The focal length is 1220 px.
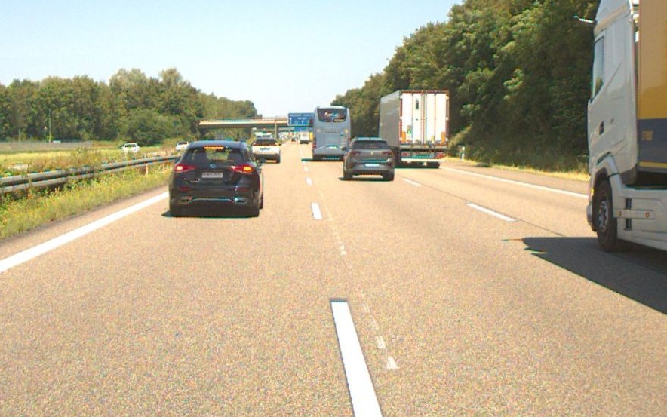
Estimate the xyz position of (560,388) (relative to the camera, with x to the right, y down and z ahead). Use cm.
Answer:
(139, 105, 759)

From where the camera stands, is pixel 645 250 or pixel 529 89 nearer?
pixel 645 250

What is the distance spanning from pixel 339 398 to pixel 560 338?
2.83 m

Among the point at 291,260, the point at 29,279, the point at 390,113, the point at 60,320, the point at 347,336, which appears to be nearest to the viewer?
the point at 347,336

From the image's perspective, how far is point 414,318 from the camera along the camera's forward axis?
10.4m

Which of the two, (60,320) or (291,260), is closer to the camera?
(60,320)

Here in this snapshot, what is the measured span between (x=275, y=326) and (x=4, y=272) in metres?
5.04

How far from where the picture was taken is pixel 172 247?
16.9m

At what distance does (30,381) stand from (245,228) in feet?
42.0

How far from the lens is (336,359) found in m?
8.51

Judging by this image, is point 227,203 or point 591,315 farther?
point 227,203

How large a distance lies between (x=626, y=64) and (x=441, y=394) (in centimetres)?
955

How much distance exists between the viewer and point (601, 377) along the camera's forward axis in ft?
26.3

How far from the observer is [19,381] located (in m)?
7.62

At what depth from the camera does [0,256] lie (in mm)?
15555

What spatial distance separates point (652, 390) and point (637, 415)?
29.6 inches

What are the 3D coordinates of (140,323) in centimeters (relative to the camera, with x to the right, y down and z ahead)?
(-158, 90, 998)

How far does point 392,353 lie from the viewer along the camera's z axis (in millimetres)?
8762

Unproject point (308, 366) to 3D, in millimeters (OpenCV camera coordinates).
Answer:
(-168, 1006, 8256)

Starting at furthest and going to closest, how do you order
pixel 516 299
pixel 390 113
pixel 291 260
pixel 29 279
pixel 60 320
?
pixel 390 113, pixel 291 260, pixel 29 279, pixel 516 299, pixel 60 320

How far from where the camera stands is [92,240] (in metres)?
18.1

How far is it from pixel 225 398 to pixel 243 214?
1724 cm

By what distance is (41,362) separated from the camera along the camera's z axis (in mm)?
8308
